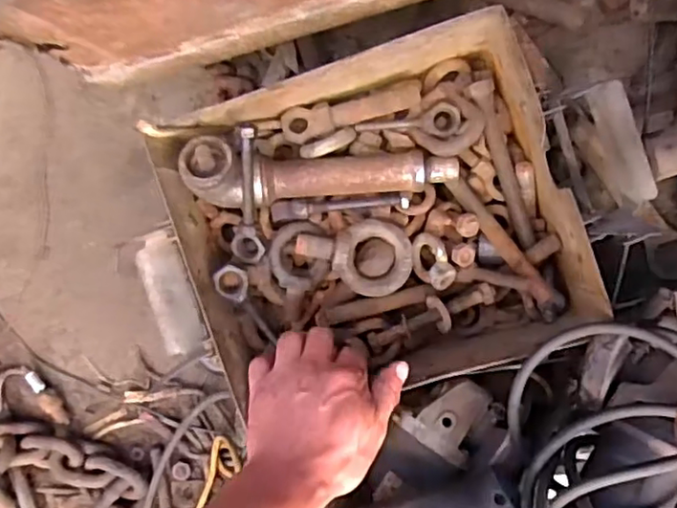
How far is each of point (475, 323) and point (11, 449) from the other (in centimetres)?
49.2

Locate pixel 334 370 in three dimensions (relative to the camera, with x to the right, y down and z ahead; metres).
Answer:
(-0.003, 0.084, 0.447)

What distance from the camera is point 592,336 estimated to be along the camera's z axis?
1.507 ft

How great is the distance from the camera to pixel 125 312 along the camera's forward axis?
2.173 ft

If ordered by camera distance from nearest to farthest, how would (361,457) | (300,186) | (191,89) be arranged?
1. (361,457)
2. (300,186)
3. (191,89)

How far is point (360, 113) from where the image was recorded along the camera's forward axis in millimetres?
547

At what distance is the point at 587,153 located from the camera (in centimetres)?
61.1

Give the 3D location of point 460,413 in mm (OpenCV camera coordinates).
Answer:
(100, 130, 508)

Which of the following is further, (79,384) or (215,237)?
(79,384)

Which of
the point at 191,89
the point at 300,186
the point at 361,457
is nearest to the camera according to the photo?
the point at 361,457

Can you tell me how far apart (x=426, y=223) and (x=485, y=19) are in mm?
179

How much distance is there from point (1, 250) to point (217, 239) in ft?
0.88

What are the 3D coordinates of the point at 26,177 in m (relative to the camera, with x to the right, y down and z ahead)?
(-0.337, -0.083, 0.681)

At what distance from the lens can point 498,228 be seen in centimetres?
54.4

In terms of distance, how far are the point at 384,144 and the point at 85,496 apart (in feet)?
1.58

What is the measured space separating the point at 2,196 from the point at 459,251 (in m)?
0.49

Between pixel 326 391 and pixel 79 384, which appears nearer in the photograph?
pixel 326 391

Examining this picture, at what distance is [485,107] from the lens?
549mm

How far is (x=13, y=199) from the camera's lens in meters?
0.68

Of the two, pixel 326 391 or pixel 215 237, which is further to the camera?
pixel 215 237

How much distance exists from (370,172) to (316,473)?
0.25 m

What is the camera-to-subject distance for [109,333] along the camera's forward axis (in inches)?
26.31

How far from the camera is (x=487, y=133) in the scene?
555 millimetres
